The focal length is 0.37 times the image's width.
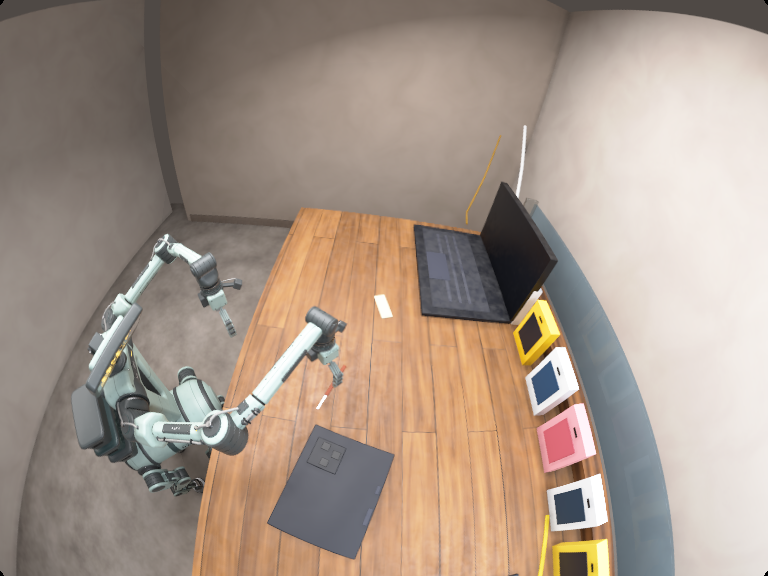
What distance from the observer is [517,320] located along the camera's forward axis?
4.179ft

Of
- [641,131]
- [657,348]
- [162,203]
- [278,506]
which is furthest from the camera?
[162,203]

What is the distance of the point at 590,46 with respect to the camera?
42.71 inches

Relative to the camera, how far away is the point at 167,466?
3.710ft

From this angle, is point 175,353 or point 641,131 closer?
point 641,131

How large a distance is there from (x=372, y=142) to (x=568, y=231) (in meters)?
1.664

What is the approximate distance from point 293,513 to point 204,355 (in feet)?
4.826

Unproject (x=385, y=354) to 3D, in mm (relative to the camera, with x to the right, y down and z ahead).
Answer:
(6, 259, 1098)

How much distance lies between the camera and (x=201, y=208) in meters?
2.611

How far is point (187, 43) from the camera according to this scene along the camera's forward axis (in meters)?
1.372

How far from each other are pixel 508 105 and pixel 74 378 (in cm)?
416.5

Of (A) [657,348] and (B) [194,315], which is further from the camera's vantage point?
(B) [194,315]

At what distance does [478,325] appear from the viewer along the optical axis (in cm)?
126.6

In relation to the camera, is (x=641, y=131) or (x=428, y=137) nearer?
(x=641, y=131)

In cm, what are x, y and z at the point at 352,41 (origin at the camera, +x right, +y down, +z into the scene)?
(-23.3, -182.1, 156.6)

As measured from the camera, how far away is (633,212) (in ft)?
3.384

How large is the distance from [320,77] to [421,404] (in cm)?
228.7

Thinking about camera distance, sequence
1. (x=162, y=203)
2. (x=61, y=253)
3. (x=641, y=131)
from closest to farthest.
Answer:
(x=641, y=131), (x=61, y=253), (x=162, y=203)

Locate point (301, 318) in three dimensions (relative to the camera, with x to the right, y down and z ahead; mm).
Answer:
(-343, 127, 1156)

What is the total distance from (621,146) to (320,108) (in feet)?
7.007

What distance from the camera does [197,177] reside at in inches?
92.25

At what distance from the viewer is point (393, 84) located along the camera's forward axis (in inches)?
71.76

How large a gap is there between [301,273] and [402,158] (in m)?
1.513
